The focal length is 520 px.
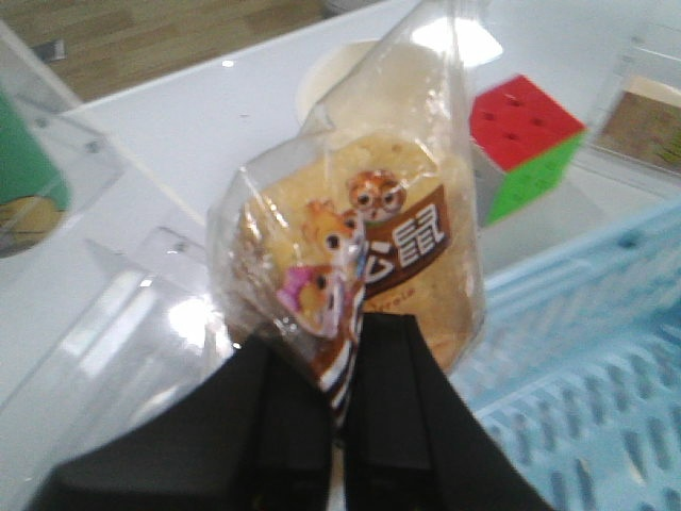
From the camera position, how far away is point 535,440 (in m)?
0.40

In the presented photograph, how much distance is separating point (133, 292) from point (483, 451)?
0.48 metres

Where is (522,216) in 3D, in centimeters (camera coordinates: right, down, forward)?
(17.9, -1.5, 51.4)

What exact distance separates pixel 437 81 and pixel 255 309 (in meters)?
0.08

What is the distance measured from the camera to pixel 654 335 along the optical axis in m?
0.44

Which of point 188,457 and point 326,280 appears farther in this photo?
point 326,280

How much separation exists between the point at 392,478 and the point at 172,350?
0.43 meters

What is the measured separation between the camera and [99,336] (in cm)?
47.7

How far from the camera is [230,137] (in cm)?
60.1

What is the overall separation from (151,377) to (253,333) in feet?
1.31

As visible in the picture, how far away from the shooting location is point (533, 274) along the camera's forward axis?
274mm

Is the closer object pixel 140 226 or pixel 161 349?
pixel 161 349

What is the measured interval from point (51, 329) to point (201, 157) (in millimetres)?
230

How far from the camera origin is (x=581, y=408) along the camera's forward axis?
41.1 centimetres

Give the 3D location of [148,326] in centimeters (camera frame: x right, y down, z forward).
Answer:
(-17.7, 8.7, 48.1)

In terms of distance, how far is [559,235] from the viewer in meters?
0.50

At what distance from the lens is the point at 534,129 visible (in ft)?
1.49

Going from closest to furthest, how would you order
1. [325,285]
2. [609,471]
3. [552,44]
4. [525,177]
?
1. [325,285]
2. [609,471]
3. [525,177]
4. [552,44]

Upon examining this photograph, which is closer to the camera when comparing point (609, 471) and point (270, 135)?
point (609, 471)

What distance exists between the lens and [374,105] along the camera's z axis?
13.7 cm

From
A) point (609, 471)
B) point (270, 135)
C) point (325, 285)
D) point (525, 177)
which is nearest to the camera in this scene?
point (325, 285)

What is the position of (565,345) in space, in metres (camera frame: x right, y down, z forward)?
(0.164, 0.083, 0.384)
